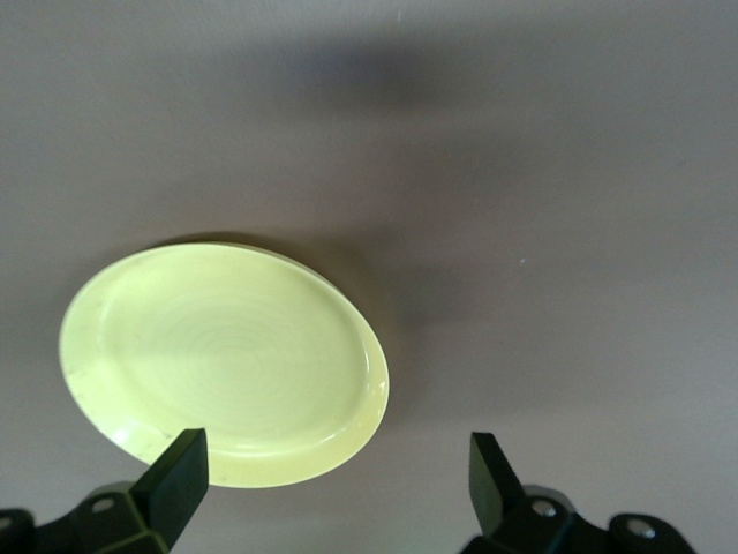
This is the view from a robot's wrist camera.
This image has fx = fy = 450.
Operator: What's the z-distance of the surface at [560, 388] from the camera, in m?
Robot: 0.283 m
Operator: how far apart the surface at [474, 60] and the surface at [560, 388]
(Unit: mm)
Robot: 203 mm
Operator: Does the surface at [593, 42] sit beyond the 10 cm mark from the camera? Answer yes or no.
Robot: Yes
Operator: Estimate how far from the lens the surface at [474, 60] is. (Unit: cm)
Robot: 18.8 cm
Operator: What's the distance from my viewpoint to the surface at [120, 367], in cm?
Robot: 26.7 cm
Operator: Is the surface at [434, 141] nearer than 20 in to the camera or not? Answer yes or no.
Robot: Yes
